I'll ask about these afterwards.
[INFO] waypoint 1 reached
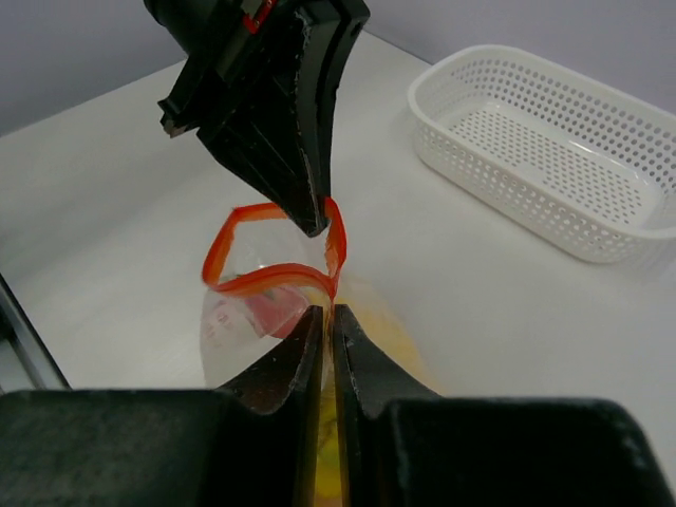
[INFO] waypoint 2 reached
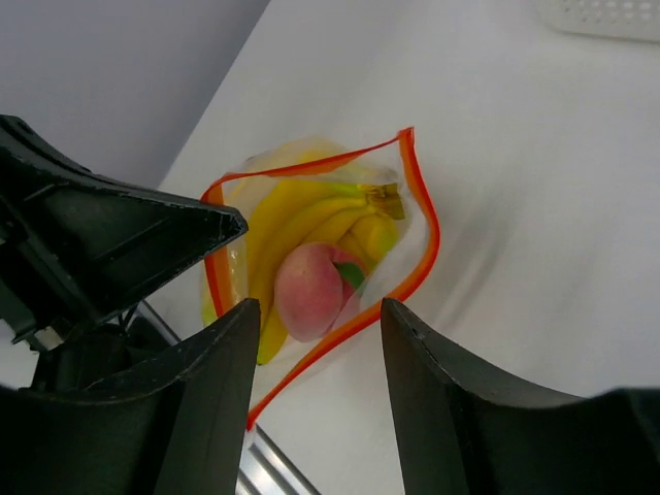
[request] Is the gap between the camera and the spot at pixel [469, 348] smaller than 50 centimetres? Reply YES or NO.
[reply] YES
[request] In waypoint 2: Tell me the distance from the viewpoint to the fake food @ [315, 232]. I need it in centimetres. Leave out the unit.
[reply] 31.9
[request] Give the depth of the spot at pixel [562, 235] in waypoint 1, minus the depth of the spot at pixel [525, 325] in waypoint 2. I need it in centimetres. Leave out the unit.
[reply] 15.1
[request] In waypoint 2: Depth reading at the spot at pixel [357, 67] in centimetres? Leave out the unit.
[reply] 49.5
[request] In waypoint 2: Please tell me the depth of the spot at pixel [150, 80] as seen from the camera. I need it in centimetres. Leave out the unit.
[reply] 63.6
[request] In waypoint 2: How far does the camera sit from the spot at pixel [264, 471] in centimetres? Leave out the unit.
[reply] 39.8
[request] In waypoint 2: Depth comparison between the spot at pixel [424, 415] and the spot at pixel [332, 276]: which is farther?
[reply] spot at pixel [332, 276]
